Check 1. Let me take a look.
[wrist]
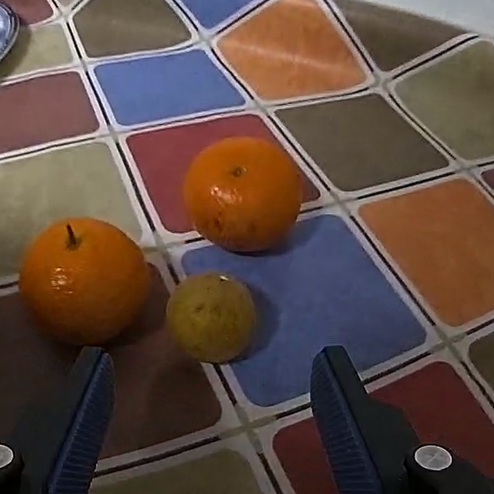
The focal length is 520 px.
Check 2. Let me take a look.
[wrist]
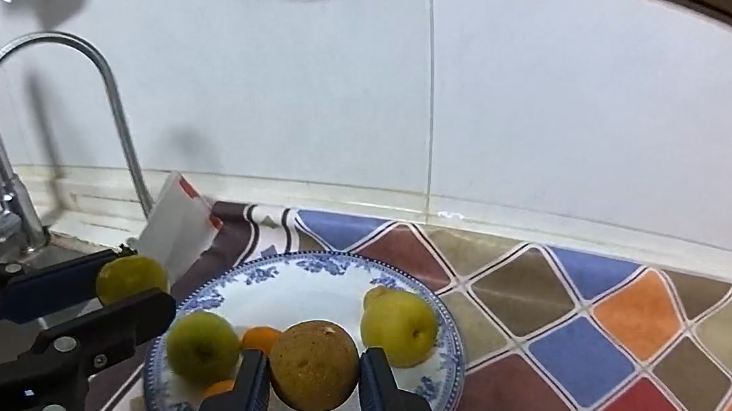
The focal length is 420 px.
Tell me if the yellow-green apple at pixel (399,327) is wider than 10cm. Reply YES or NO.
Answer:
NO
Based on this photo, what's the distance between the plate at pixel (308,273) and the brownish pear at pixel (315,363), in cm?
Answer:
24.1cm
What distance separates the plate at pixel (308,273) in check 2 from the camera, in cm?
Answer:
35.1cm
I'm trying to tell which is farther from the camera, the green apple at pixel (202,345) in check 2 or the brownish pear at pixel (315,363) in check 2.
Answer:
The green apple
